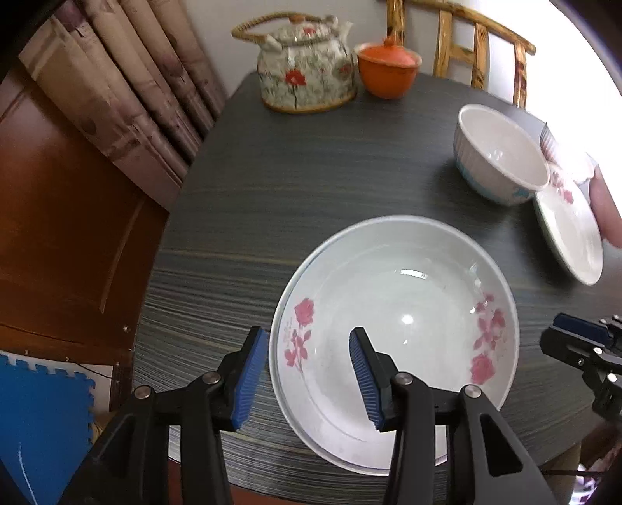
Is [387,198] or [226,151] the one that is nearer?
[387,198]

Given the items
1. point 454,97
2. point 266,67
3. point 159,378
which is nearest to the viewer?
point 159,378

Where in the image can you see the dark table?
(311,175)

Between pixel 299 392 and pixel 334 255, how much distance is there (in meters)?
0.093

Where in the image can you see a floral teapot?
(306, 65)

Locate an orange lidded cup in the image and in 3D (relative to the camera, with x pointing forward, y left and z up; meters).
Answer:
(386, 72), at (0.200, -0.094, 0.232)

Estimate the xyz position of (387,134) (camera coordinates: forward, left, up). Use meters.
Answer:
(0.229, -0.090, 0.151)

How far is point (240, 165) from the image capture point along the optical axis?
0.236m

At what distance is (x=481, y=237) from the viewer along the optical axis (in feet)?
0.589

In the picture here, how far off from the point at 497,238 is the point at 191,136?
730 millimetres

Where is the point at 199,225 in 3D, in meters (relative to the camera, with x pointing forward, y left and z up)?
(0.217, 0.106, 0.042)

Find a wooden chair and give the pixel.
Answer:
(482, 51)

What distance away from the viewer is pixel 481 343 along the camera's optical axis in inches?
5.40

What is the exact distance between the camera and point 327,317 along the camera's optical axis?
163 mm

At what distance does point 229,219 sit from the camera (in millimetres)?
214

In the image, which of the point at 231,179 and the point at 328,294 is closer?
the point at 328,294

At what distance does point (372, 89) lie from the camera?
0.242 meters

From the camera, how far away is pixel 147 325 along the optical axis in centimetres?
19.0

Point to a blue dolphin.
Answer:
[501,155]

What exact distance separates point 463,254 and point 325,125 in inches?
8.04

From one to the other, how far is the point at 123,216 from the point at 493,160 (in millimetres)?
897

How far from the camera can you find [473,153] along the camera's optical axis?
149mm
